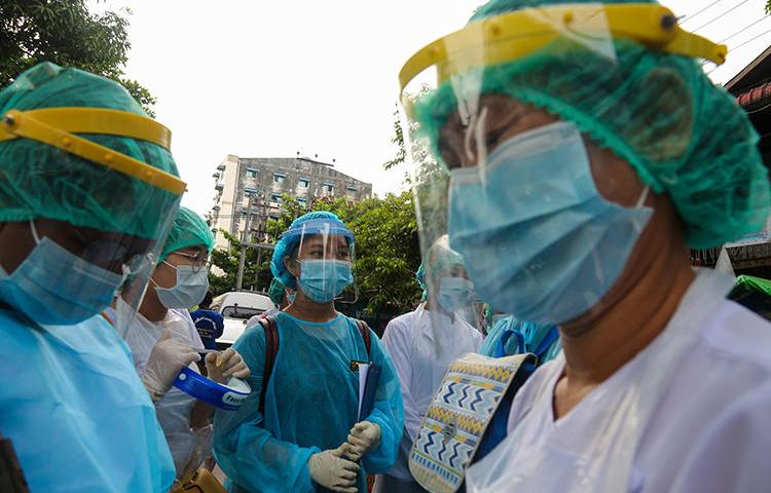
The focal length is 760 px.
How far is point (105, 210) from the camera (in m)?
1.365
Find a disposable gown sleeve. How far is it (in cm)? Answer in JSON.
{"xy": [384, 412], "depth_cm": 224.7}
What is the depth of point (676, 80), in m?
1.096
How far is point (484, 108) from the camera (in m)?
1.148
